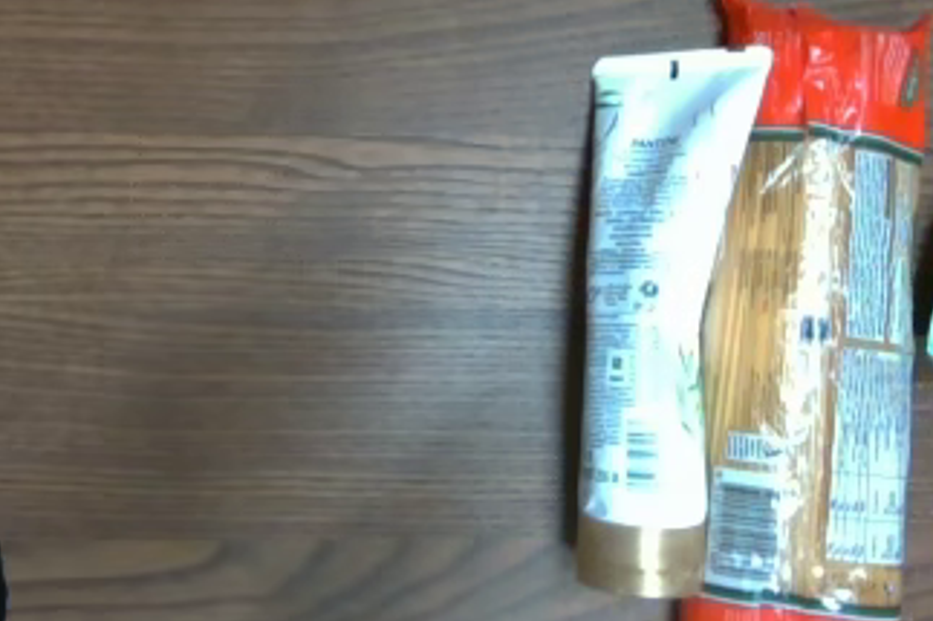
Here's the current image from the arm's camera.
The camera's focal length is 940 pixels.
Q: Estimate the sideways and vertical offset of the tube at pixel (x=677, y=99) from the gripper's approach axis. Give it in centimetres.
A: 7.8 cm right, 4.5 cm down.
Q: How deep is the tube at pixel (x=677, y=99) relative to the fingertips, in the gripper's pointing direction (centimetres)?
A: 28.7 cm forward.
